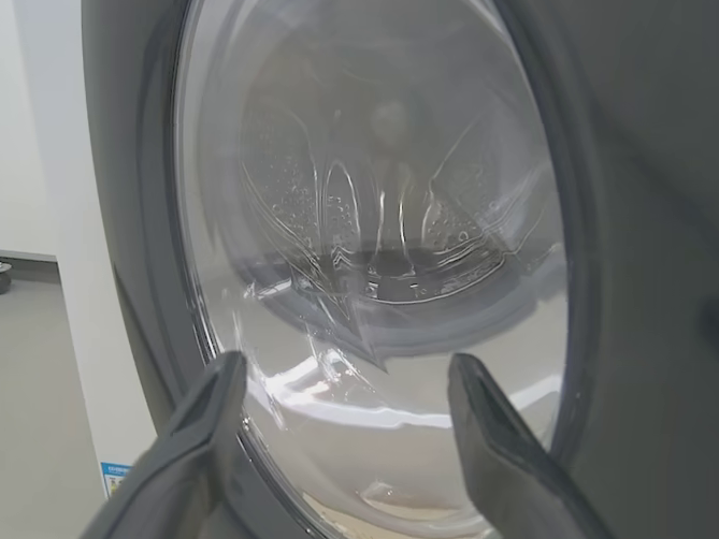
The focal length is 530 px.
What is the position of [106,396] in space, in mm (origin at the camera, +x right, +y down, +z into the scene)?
(-242, 122, 500)

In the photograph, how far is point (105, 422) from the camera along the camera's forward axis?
514 mm

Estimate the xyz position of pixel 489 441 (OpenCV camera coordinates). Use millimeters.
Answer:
(21, 28, 86)

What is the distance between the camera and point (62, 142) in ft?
1.311

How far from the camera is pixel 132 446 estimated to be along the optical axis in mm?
529

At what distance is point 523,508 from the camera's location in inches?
3.00

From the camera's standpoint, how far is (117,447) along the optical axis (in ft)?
1.730

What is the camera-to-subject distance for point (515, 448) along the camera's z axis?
83mm

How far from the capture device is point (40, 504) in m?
0.634

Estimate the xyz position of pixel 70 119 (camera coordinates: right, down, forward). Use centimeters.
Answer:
(-21.4, -11.1, 39.1)

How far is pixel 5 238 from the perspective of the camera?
3.576 feet

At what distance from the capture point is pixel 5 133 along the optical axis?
0.999 m
